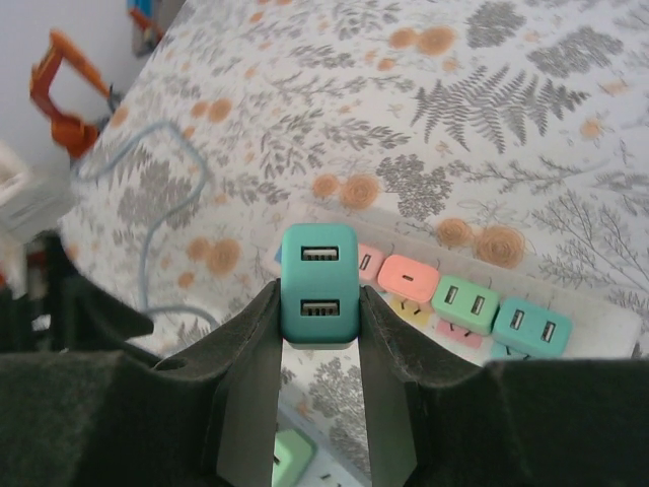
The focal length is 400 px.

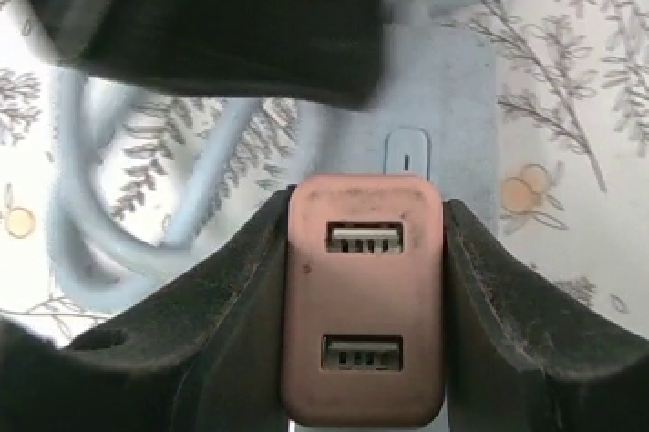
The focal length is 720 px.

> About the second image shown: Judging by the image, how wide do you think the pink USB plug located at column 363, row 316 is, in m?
Around 0.025 m across.
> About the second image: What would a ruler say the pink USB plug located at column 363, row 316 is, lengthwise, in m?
Best guess, 0.038 m.
